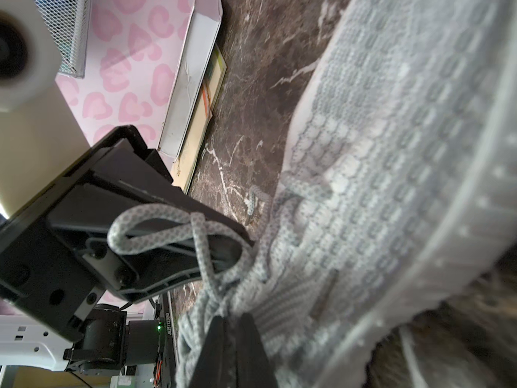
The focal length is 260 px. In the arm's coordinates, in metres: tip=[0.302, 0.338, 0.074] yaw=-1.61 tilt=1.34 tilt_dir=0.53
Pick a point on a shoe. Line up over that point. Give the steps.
Shoe: at (434, 113)
Going straight down, the gripper lands at: (356, 332)
Error right in the picture ≈ 0.074 m
Error up in the picture ≈ 0.044 m
Picture right, in the arm's axes = (cos(yaw), sin(yaw)) = (cos(-1.61), sin(-1.61)) = (-0.039, -0.999)
Picture up, in the arm's axes = (-sin(yaw), cos(yaw)) = (0.999, -0.039)
Move = error right * picture right + error up * picture up = 0.074 * (-0.039, -0.999) + 0.044 * (0.999, -0.039) = (0.041, -0.076) m
Target = tip + move = (0.302, 0.338) + (0.041, -0.076) = (0.343, 0.262) m
Length of the move = sqrt(0.041^2 + (-0.076)^2) = 0.086 m
Lined up already (within 0.02 m)? 0.086 >= 0.02, so no
